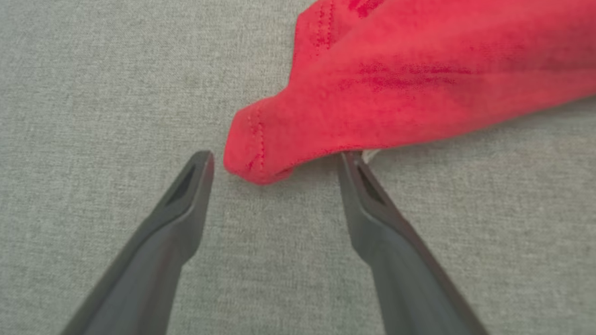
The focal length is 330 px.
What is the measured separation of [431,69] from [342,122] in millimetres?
33

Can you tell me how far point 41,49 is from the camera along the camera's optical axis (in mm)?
167

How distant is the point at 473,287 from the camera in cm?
12.8

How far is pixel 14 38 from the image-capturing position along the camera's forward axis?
0.17 meters

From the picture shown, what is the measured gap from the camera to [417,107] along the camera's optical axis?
113 mm

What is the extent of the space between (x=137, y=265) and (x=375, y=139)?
0.268 feet

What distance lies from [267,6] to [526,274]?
6.42 inches

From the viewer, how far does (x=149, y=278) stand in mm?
65

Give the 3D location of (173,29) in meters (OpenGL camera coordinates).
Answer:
(-0.066, 0.074, -0.164)

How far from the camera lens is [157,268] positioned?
67 mm

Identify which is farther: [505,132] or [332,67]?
[505,132]

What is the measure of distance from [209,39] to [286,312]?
0.13 metres

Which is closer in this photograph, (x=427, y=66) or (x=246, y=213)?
(x=427, y=66)

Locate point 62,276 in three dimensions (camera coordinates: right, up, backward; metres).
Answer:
(-0.099, -0.046, -0.131)

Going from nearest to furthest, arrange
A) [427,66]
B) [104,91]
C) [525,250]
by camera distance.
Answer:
[427,66] < [525,250] < [104,91]

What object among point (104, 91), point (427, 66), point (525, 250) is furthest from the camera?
point (104, 91)

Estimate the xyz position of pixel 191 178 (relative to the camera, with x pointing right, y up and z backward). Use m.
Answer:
(-0.029, -0.003, -0.088)

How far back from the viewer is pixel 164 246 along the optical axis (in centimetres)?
7.1

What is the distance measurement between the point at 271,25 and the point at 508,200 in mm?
130

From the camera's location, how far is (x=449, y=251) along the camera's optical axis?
0.429ft

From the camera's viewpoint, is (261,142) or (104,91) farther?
(104,91)

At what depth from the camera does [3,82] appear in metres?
0.16

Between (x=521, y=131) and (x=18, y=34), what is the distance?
270mm
